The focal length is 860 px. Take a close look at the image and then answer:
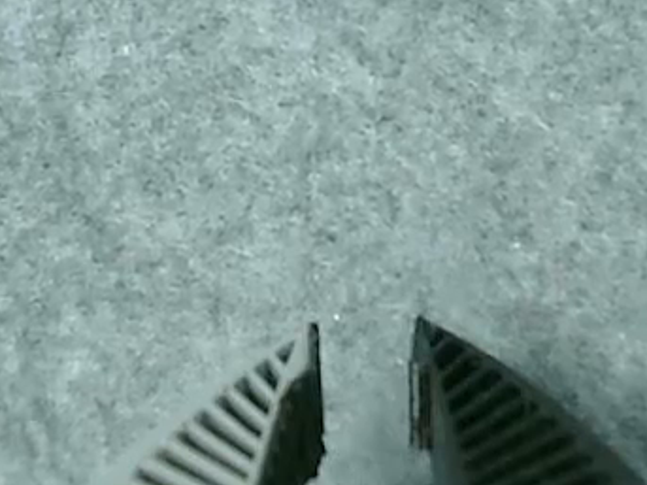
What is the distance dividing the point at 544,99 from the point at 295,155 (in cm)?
5.3

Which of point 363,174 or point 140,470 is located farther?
point 363,174

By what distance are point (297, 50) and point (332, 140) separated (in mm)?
22

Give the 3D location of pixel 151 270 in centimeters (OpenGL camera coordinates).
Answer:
(-3.5, -0.6, -17.9)

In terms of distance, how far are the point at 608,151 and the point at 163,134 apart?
9.3 cm

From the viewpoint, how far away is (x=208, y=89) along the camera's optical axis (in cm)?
18.5

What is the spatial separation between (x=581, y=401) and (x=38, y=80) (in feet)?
0.434

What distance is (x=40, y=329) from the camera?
0.593 feet

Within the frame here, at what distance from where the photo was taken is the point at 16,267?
184 mm

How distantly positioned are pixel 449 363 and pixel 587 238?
0.062 m

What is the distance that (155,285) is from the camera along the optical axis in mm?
179

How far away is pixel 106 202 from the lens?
0.603ft

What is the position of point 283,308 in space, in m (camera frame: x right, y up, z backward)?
(-0.008, -0.013, -0.174)

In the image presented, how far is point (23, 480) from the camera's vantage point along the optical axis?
6.93 inches

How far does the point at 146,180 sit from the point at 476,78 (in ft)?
0.238

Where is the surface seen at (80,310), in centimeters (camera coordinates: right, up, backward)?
(-4.9, -1.4, -18.0)

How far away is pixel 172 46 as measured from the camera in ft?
0.616

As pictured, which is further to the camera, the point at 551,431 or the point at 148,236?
the point at 148,236

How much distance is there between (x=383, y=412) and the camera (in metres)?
0.167

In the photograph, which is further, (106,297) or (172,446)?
(106,297)

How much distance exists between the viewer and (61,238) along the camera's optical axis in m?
0.184
